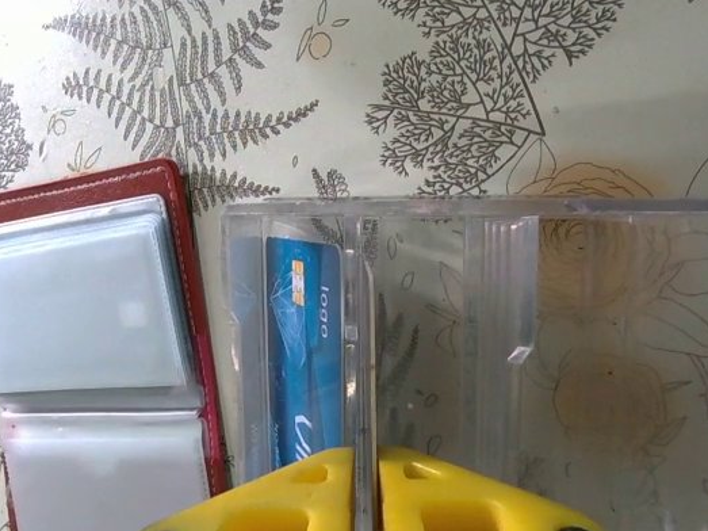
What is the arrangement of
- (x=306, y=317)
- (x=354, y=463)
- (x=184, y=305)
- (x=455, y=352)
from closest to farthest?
1. (x=354, y=463)
2. (x=306, y=317)
3. (x=455, y=352)
4. (x=184, y=305)

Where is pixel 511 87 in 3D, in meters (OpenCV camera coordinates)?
(0.040, -0.046, 0.135)

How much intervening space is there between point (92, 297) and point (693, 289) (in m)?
0.177

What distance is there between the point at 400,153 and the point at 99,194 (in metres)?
0.104

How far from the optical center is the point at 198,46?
0.549 feet

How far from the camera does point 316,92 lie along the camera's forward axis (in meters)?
0.154

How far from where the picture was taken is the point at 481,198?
0.137 metres

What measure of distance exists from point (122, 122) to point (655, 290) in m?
0.171

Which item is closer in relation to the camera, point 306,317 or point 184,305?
point 306,317

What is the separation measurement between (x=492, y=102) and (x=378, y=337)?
0.235 feet

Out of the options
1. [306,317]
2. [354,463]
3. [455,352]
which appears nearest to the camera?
[354,463]

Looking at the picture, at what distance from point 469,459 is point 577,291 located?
0.182 ft

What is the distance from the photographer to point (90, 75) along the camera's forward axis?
0.184 m

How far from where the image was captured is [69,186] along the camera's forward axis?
18.4 cm

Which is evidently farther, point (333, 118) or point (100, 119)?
point (100, 119)

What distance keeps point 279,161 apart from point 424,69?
5.0cm

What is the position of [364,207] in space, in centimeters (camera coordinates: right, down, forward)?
(0.3, -1.6, 14.6)

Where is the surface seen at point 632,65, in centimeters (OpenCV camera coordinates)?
(6.7, -4.8, 12.5)

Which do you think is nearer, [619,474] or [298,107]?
[619,474]

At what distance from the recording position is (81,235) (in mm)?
177

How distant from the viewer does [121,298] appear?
0.173 m

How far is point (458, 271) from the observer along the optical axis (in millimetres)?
144

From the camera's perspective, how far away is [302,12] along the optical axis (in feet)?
0.504
